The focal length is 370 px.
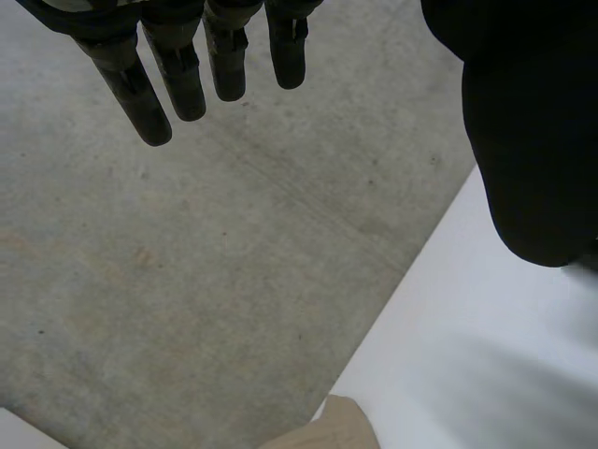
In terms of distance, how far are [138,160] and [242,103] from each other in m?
0.210

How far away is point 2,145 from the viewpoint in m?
0.613

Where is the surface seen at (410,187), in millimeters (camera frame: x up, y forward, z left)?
(77, 701, -212)

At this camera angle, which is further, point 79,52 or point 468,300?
point 79,52

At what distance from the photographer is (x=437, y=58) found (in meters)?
0.722

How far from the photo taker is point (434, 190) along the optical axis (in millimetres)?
707

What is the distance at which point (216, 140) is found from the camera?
2.165 ft

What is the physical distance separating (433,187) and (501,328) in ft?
1.251

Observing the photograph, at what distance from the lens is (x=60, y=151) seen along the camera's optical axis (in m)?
0.625

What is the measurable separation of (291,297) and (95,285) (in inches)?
13.28

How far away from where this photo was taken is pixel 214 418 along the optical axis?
0.635 m

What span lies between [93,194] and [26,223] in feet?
0.386

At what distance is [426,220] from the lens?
2.303ft

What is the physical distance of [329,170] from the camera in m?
0.683

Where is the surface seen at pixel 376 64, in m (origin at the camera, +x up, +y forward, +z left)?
(0.316, 0.705, -0.147)

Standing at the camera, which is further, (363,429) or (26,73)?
(26,73)

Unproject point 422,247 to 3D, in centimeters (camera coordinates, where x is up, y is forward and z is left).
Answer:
(-3.8, 69.8, -23.4)

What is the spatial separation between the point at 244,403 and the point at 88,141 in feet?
1.745

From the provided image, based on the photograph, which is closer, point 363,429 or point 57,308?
point 363,429

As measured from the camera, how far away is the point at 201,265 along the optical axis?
0.645 metres

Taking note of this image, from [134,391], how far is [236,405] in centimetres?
17.6
